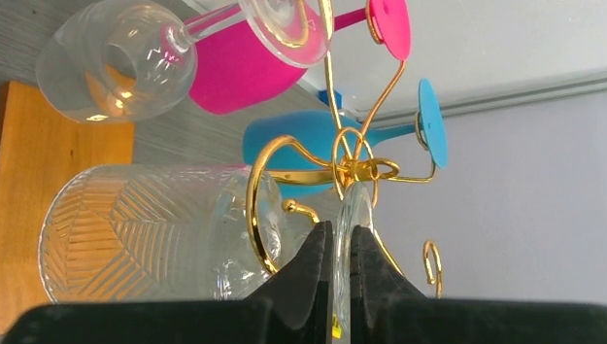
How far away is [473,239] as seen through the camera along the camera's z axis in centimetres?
85.1

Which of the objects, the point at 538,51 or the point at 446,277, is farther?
the point at 446,277

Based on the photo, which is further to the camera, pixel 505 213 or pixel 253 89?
pixel 505 213

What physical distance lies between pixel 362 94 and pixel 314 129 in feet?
1.84

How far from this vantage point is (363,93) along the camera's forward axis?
90.9 cm

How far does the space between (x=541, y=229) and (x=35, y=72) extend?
836mm

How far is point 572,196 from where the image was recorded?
0.77 m

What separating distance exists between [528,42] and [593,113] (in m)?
0.24

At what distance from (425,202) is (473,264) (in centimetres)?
17.0

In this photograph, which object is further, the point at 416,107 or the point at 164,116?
the point at 416,107

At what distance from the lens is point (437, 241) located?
35.12 inches

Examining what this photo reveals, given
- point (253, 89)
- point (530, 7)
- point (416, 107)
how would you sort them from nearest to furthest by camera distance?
1. point (253, 89)
2. point (530, 7)
3. point (416, 107)

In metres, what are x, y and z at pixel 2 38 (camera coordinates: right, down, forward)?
(-0.268, -0.120, 0.406)

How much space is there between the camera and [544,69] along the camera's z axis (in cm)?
76.4

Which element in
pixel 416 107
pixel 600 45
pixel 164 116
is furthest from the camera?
pixel 416 107

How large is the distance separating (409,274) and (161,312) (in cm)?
93.3

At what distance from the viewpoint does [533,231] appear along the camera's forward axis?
2.593 ft

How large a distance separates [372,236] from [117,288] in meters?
0.09

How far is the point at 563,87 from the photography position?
79.8cm

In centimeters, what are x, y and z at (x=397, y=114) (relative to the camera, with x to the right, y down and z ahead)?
(22.7, -13.8, 99.0)

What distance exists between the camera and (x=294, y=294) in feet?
0.27

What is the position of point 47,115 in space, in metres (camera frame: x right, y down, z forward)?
(-0.233, -0.052, 0.408)

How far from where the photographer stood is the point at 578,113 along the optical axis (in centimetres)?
79.2
